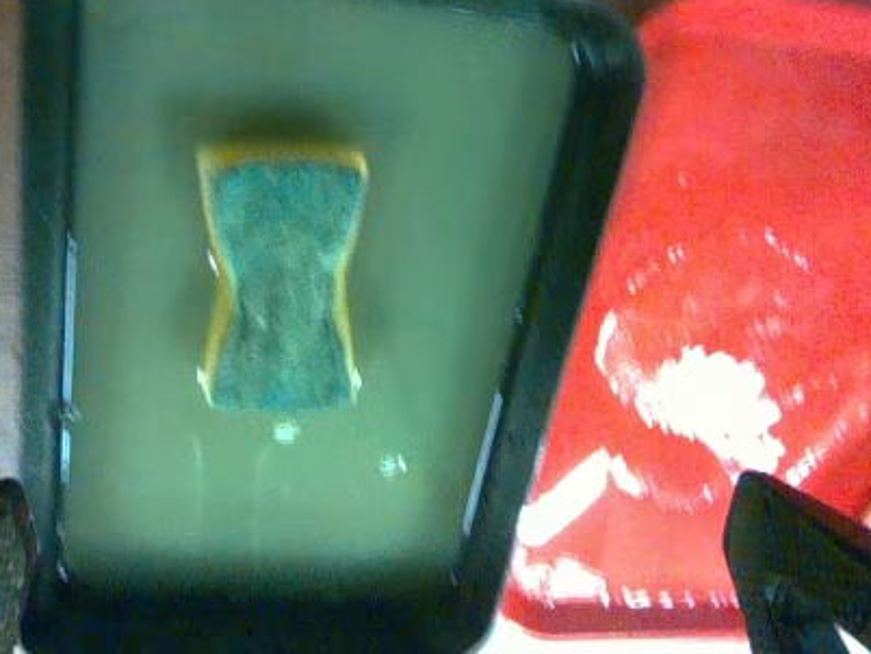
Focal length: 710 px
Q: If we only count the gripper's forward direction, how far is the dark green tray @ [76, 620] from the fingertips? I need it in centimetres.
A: 12.3 centimetres
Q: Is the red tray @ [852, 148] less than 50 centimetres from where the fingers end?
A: Yes
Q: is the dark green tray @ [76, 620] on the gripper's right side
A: No
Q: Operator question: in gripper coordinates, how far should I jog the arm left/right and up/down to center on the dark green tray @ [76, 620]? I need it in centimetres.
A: Left: 12.7 centimetres; down: 18.7 centimetres
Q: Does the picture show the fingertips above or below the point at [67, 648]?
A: Above
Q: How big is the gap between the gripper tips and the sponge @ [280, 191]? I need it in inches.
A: 6.0 inches
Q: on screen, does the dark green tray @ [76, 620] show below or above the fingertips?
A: Below
